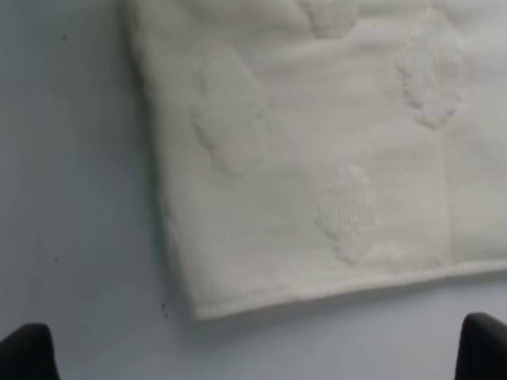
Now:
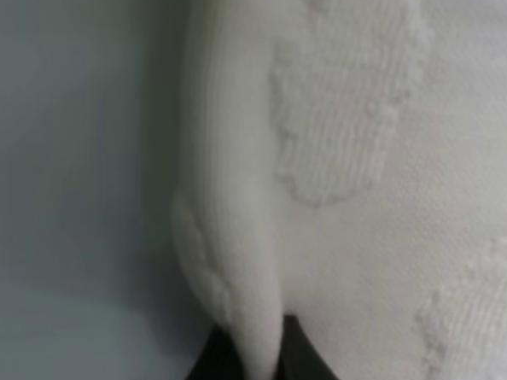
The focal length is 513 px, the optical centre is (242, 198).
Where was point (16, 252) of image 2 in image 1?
[91, 249]
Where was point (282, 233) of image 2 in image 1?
[206, 208]
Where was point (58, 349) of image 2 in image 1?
[120, 295]
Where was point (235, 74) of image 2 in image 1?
[164, 143]
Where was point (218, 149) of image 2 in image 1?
[165, 176]
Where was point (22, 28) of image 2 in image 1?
[76, 149]
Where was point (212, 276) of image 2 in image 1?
[175, 231]
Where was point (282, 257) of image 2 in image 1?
[209, 219]
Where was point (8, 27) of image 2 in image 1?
[70, 151]
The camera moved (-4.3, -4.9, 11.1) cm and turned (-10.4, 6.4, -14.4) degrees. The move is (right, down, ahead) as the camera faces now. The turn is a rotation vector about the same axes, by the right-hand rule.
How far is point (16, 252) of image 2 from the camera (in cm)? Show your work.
Same point in image 1: (91, 249)
Lens distortion: small
Corrected for the turn = (91, 249) rotated by (10.4, -6.4, 14.4) degrees = (29, 108)
Disparity in y = 108 - 252 = -144 px
Pixels from centre = 108 - 198 = -90 px
Depth = (focal length * move down - pixels from centre * move ahead) / disparity = (513 * (-4.9) - (-90) * 11.1) / (-144) = (-2513.7 - (-999)) / (-144) = -1514.7 / (-144) = 10.5 cm
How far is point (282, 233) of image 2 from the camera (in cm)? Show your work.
Same point in image 1: (206, 208)
Lens distortion: small
Corrected for the turn = (206, 208) rotated by (10.4, -6.4, 14.4) degrees = (158, 98)
Disparity in y = 98 - 233 = -135 px
Pixels from centre = 98 - 198 = -100 px
Depth = (focal length * move down - pixels from centre * move ahead) / disparity = (513 * (-4.9) - (-100) * 11.1) / (-135) = (-2513.7 - (-1110)) / (-135) = -1403.7 / (-135) = 10.4 cm
